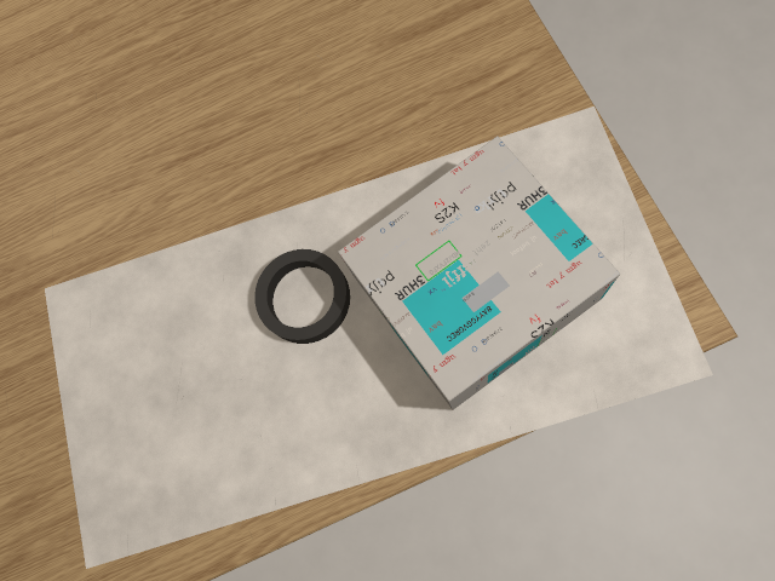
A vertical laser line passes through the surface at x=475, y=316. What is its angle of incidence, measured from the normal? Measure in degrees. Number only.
0
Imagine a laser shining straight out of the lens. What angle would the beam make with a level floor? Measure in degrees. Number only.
73
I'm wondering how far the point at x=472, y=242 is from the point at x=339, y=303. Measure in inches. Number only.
7
